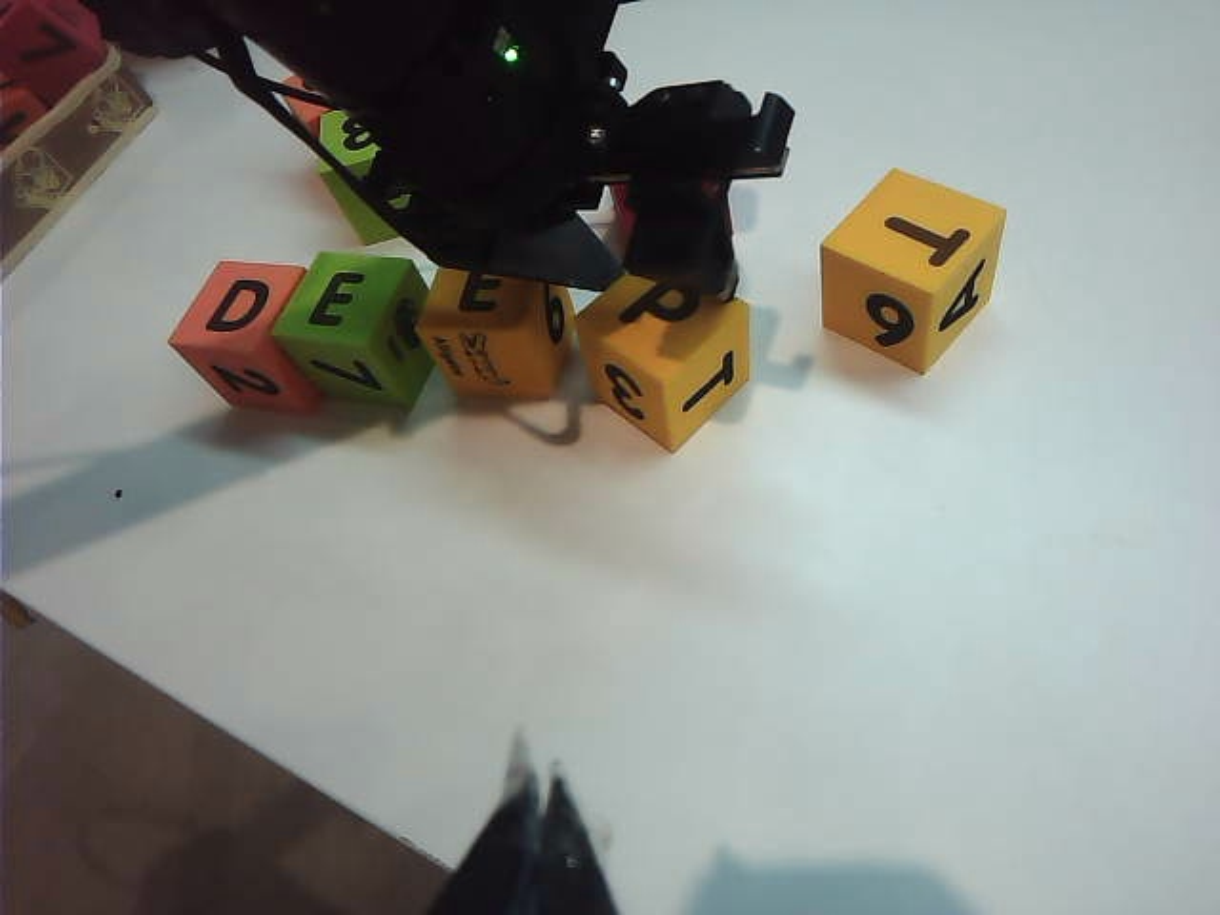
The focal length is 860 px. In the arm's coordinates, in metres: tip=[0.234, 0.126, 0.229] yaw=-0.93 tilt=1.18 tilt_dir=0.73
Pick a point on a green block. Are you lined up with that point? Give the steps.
Green block: pixel (345, 325)
Spot straight below the gripper: below the picture
Gap right in the picture: about -0.149 m
Gap up in the picture: about 0.236 m
Picture right, in the arm's axes = (cos(yaw), sin(yaw)) = (cos(-0.93), sin(-0.93)) = (0.598, -0.802)
Picture up, in the arm's axes = (-sin(yaw), cos(yaw)) = (0.802, 0.598)
Move = gap right * picture right + gap up * picture up = -0.149 * (0.598, -0.802) + 0.236 * (0.802, 0.598) = (0.100, 0.261) m
New position = tip + move = (0.234, 0.126) + (0.100, 0.261) = (0.334, 0.387) m
Length of the move = sqrt(0.100^2 + 0.261^2) = 0.280 m
Lined up (within 0.02 m)? 0.280 >= 0.02, so no
